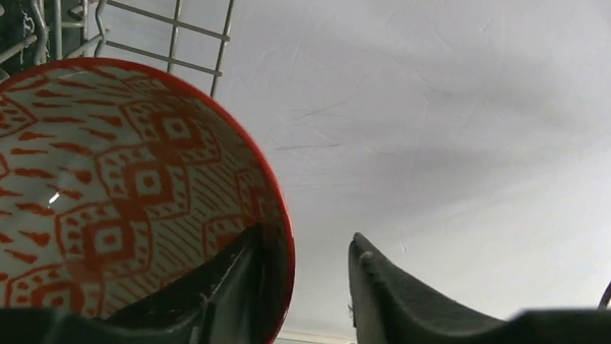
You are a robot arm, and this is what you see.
the red-patterned bowl at (125, 177) z distance from camera	14.8 cm
the red-patterned bowl at (125, 177) sideways correction	left: 6.7 cm
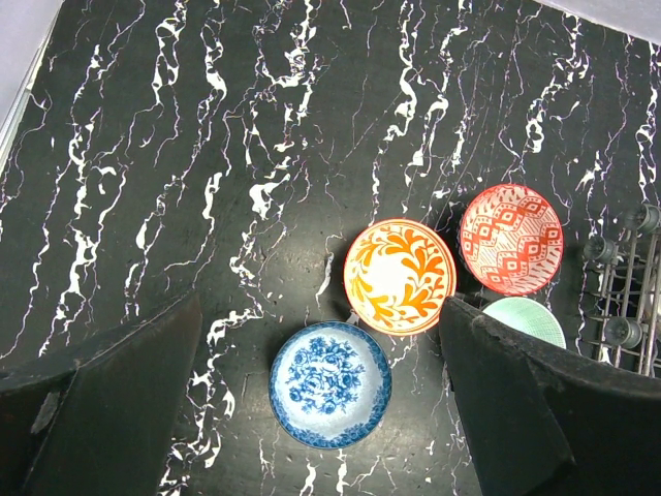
the orange bowl at (400, 274) z distance from camera	44.1 cm
the blue bowl at (332, 381) sideways correction	right: 1.1 cm
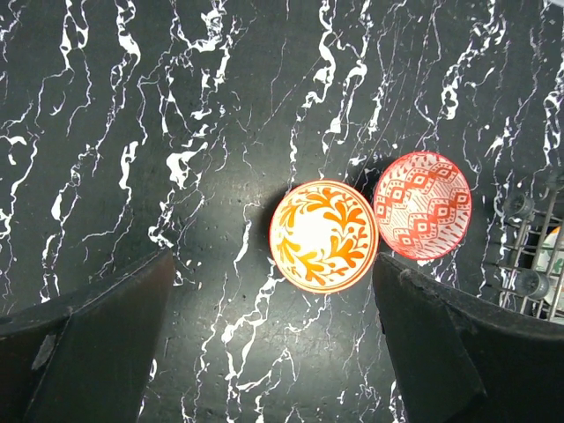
the bowl at (323, 229) z distance from camera	39.1 cm
the bowl at (323, 229) sideways correction	right: 5.5 cm
